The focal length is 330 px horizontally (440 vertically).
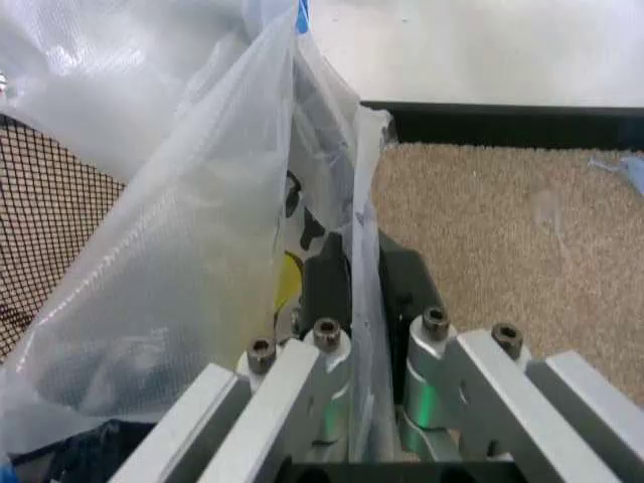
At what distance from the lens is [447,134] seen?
44.8 centimetres

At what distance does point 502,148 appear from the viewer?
0.45m

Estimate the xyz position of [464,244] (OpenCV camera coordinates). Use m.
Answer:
(0.179, 0.001, 0.402)

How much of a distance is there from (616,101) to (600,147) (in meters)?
0.05

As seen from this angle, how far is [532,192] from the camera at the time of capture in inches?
16.48

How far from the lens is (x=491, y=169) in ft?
1.43

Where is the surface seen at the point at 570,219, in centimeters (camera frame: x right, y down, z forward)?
(30.9, -2.1, 39.9)

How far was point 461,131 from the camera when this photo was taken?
1.453 feet

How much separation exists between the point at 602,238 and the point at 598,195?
0.05 m

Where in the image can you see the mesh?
(40,221)

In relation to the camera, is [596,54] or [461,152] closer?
[596,54]

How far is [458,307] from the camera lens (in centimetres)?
37.3

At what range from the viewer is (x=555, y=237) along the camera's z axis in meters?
0.39

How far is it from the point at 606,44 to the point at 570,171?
0.12m

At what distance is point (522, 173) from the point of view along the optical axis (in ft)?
1.41

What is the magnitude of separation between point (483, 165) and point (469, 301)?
153mm

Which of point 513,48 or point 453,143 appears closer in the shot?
point 513,48
